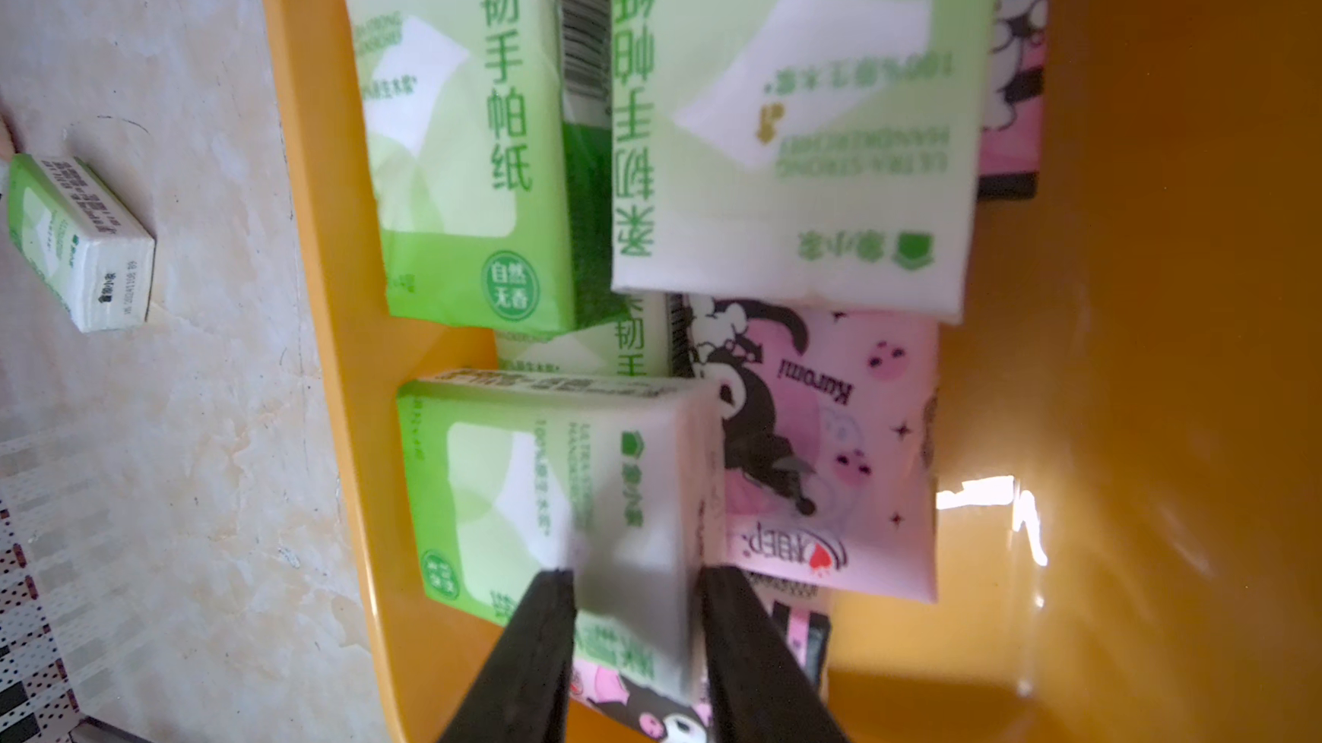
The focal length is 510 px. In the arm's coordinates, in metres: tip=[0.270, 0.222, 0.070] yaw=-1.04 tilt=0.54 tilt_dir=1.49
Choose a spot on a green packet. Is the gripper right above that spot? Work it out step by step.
Green packet: at (528, 486)
Spot straight below the gripper: (628, 611)
Error right in the image ≈ -0.023 m
Error up in the image ≈ 0.017 m
Image right, in the arm's axes = (cos(yaw), sin(yaw)) = (cos(-1.04), sin(-1.04)) = (0.506, -0.862)
Image up, in the arm's axes = (-sin(yaw), cos(yaw)) = (0.862, 0.506)
Move = error right × image right + error up × image up = -0.023 × (0.506, -0.862) + 0.017 × (0.862, 0.506) = (0.003, 0.028) m
New position = tip + move = (0.270, 0.222) + (0.003, 0.028) = (0.273, 0.250) m
Length of the move = √(0.003² + 0.028²) = 0.028 m
Lined up (within 0.02 m)? 0.028 ≥ 0.02, so no
